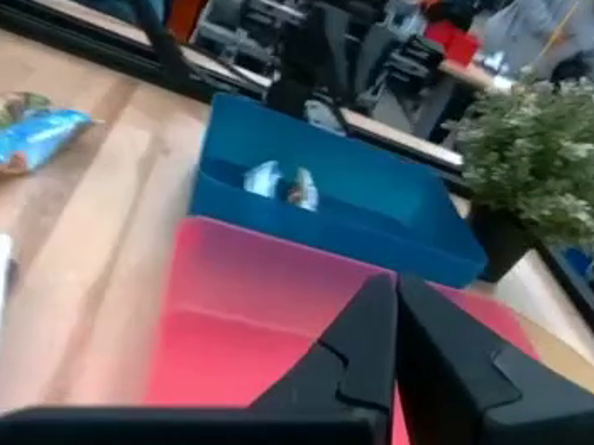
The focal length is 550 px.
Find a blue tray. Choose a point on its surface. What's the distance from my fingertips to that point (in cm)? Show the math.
Where the fingertips would meet: pixel (391, 293), depth: about 10.9 cm
Blue tray: pixel (371, 178), depth: about 58.3 cm
Ahead = object depth - fingertip depth = 58.3 - 10.9 = 47.4 cm
Right of the fingertips: about 2.4 cm
Down from the fingertips: about -4.1 cm
Distance = sqrt(ahead^2 + right^2 + down^2) = sqrt(47.4^2 + 2.4^2 + (-4.1)^2) = 47.6 cm
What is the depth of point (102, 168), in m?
0.454
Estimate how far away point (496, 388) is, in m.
0.062
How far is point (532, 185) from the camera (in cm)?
49.3
